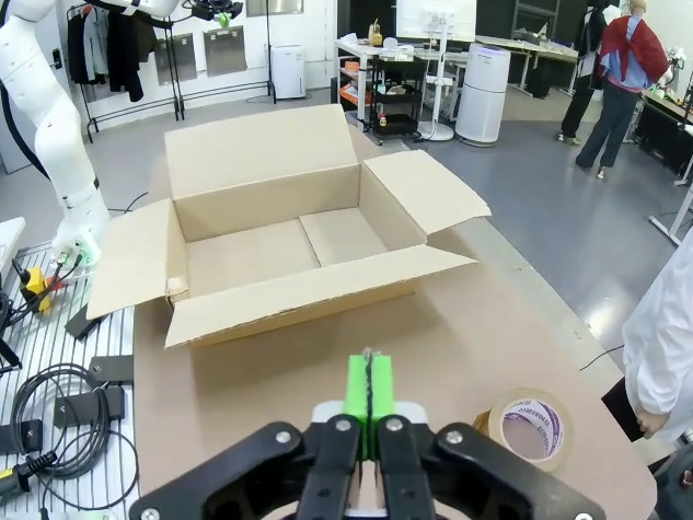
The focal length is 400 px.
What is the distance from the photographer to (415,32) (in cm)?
224.5

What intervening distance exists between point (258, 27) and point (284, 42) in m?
0.294

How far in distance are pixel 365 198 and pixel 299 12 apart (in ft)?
11.583

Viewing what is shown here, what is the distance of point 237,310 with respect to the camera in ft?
1.444

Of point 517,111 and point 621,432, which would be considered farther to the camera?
point 517,111

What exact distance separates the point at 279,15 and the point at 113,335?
11.923ft

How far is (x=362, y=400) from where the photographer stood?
115 mm

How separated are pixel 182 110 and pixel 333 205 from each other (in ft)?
11.110

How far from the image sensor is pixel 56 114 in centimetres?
61.7

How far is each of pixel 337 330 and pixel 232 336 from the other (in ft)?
0.488

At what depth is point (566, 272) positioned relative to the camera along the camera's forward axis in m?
1.844

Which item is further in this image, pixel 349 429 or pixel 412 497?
pixel 349 429

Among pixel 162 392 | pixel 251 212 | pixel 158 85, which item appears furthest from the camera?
pixel 158 85

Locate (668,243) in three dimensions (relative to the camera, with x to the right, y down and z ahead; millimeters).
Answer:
(2074, -125, 1957)

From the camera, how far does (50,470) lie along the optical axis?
17.83 inches

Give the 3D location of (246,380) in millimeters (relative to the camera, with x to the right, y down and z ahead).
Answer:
(-129, 156, 490)

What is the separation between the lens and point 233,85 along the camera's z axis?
366.4 centimetres

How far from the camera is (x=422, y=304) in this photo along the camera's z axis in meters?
0.569

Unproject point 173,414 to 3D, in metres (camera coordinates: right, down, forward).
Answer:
(-0.222, 0.198, 0.452)

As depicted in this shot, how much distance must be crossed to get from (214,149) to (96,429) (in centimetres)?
54.5

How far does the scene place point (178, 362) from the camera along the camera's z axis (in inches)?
20.13

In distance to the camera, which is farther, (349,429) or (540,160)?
(540,160)

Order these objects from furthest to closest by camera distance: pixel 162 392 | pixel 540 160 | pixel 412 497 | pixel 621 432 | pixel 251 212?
pixel 540 160 > pixel 251 212 > pixel 162 392 > pixel 621 432 > pixel 412 497
